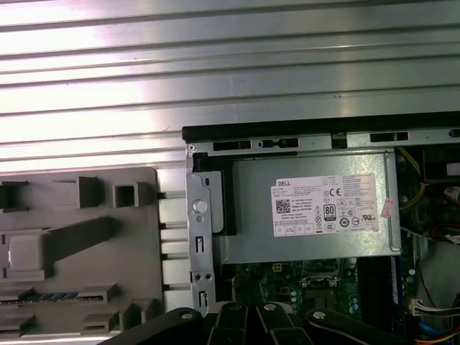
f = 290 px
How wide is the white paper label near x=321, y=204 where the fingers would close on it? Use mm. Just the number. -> 41
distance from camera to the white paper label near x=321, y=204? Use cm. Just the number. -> 21.0
